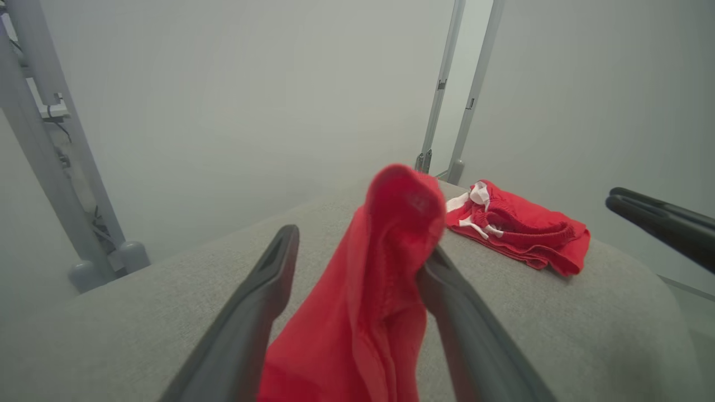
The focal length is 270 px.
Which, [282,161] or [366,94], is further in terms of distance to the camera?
[366,94]

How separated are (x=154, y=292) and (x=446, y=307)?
0.290 metres

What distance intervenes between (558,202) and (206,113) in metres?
0.969

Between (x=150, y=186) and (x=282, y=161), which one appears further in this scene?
(x=282, y=161)

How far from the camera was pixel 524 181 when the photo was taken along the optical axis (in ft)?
2.881

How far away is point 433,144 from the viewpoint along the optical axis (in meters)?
1.114

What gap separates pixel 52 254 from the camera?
0.421 meters

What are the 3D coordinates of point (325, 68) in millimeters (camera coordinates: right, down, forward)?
(-75, -341, 644)

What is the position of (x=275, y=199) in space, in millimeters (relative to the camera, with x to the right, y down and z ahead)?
(-212, -34, 711)

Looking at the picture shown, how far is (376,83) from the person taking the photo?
2.554 feet

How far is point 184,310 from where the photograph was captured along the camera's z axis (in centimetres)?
23.7

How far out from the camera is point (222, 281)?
0.271 metres

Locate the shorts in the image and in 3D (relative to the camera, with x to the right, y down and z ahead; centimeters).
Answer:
[520, 234], at (20.3, 2.7, 33.9)

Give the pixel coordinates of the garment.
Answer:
[362,290]

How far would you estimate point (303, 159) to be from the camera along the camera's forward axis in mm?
717

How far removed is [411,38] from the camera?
794 mm

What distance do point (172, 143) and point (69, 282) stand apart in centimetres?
29.9

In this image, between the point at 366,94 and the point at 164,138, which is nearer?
the point at 164,138

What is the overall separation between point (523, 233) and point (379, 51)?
2.040ft
